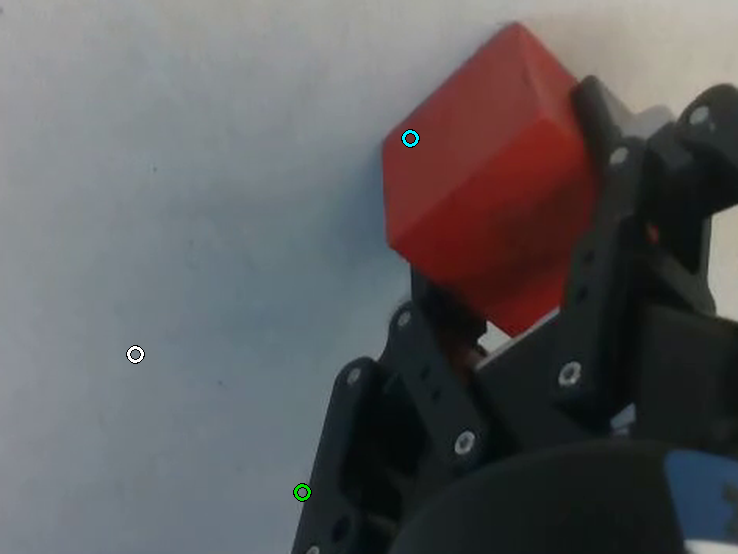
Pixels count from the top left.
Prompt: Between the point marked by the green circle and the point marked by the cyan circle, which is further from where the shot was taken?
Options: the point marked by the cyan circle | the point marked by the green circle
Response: the point marked by the green circle

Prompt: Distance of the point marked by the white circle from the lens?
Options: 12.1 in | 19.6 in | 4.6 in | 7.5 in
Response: 12.1 in

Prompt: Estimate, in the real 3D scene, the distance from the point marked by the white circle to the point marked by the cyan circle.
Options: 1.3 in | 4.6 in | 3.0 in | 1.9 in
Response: 4.6 in

